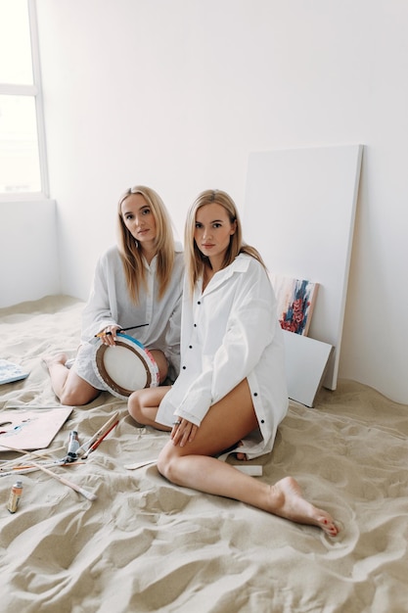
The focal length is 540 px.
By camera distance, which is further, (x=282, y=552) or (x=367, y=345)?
(x=367, y=345)

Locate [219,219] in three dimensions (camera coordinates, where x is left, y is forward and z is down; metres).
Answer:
(-0.06, 2.11, -0.34)

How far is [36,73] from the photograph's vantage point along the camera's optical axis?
434 cm

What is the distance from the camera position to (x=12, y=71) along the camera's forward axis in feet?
14.1

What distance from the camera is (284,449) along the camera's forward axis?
2.10m

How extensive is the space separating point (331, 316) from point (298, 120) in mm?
988

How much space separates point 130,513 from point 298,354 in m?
1.28

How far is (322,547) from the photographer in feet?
5.04

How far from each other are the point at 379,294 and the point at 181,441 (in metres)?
1.22

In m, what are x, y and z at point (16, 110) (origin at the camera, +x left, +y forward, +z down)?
(1.52, 4.35, -1.59)

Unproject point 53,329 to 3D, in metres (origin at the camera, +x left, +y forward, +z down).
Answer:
(1.04, 3.70, 0.16)

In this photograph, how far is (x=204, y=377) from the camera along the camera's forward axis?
1993mm

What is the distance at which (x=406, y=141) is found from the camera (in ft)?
7.59

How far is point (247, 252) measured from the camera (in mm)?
2184

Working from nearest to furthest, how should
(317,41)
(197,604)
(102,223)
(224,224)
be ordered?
(197,604) < (224,224) < (317,41) < (102,223)

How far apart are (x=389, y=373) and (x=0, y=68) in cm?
371

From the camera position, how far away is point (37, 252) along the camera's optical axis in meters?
4.51

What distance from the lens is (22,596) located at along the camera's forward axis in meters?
1.35

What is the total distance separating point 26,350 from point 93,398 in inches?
36.9

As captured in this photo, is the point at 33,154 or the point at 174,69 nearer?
the point at 174,69

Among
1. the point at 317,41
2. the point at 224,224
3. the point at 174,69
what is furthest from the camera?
the point at 174,69

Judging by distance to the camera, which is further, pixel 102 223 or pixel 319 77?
pixel 102 223

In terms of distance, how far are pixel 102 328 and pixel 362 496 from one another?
1.32 m
